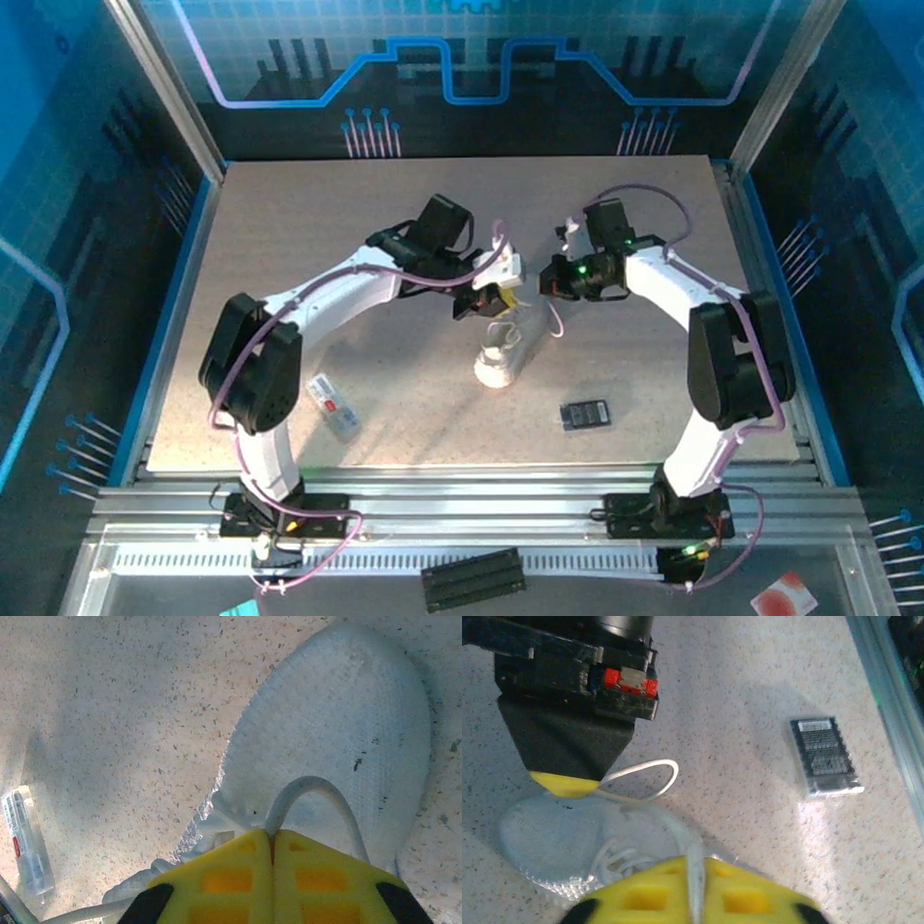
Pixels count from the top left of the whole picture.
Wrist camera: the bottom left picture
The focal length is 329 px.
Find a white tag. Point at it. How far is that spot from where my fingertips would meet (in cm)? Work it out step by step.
Where the fingertips would meet: at (273, 848), depth: about 9.3 cm
White tag: at (16, 814), depth: about 37.2 cm
Forward = object depth - fingertip depth = 37.2 - 9.3 = 27.9 cm
Right of the fingertips: about -29.2 cm
Down from the fingertips: about 6.6 cm
Distance = sqrt(forward^2 + right^2 + down^2) = sqrt(27.9^2 + (-29.2)^2 + 6.6^2) = 40.9 cm
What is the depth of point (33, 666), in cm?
35.9
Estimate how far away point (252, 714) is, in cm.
14.6
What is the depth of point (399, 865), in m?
0.15
